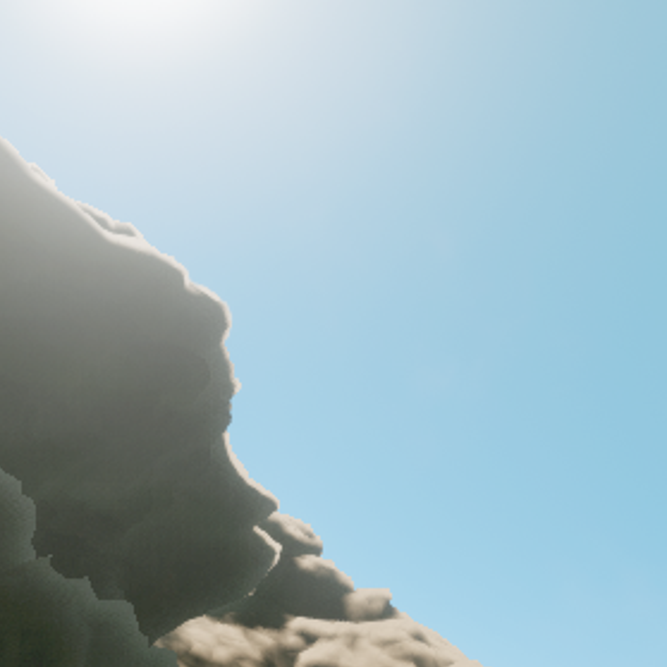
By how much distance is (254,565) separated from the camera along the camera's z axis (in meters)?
56.6

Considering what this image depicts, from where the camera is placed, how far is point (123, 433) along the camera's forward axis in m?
41.9

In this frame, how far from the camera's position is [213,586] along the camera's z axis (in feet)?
179

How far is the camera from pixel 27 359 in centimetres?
3710

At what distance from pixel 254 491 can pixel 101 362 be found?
1819 centimetres

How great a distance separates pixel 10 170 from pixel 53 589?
24.4m

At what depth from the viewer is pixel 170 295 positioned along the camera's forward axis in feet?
149

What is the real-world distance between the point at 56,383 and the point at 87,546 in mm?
8996

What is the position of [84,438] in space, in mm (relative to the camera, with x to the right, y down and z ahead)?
(-12271, 5788, 40487)

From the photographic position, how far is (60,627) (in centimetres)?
2045

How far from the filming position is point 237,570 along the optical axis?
55.5 metres

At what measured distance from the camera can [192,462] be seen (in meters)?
48.2

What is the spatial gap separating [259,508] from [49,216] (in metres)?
24.2

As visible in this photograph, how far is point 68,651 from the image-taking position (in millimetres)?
20502

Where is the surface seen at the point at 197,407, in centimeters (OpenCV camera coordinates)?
(-808, 508, 4873)

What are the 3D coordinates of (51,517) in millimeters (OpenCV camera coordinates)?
(-14300, 9903, 40704)
